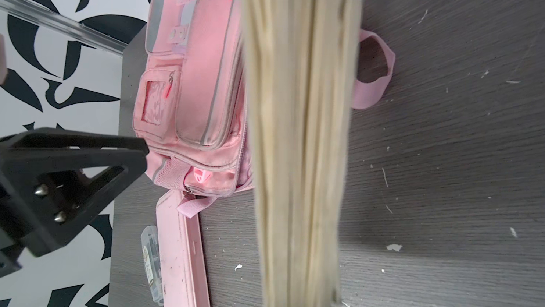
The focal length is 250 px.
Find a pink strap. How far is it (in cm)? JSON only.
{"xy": [362, 101], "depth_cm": 22.9}
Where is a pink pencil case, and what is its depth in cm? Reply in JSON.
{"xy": [186, 296], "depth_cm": 34.9}
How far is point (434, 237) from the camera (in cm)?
19.1
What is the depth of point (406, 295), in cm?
19.9
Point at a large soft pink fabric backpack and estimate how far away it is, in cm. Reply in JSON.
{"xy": [189, 109], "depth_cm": 30.6}
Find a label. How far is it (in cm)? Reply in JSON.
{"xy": [147, 261], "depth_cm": 46.0}
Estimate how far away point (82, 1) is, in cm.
61.8
